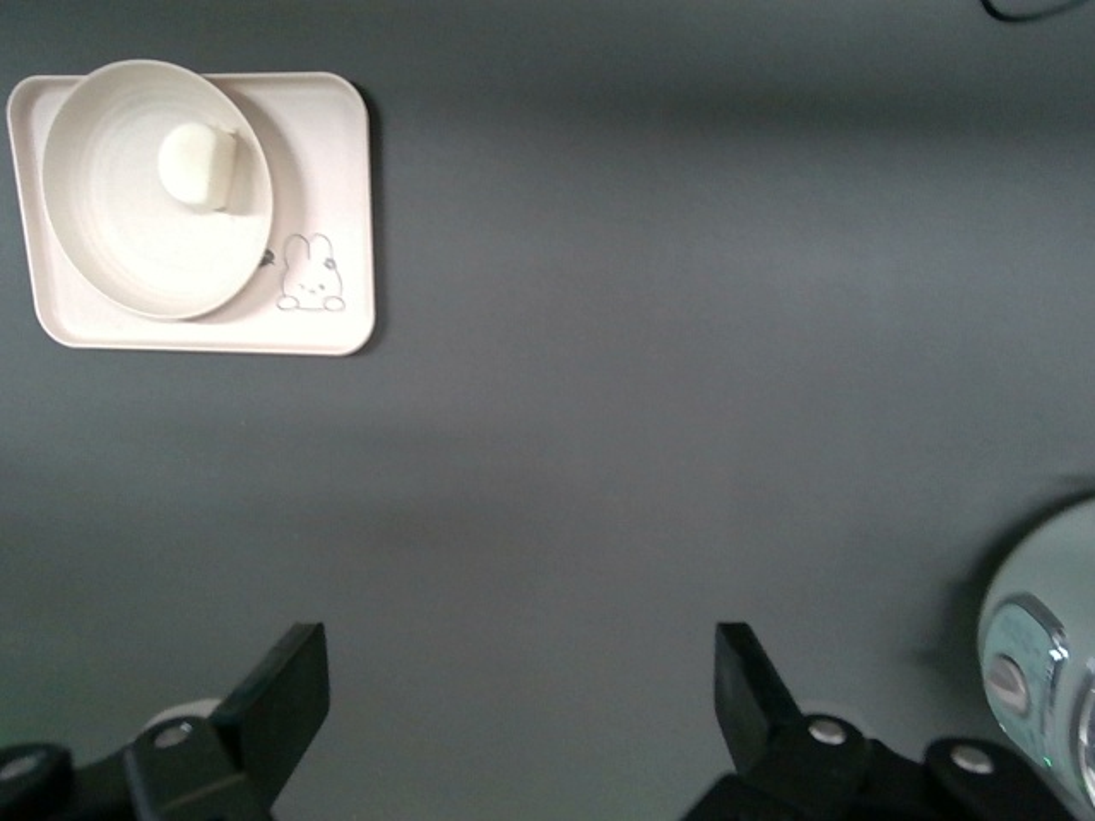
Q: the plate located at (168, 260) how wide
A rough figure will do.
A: About 19 cm.
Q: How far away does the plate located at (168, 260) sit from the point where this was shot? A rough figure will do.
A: It's about 56 cm away.
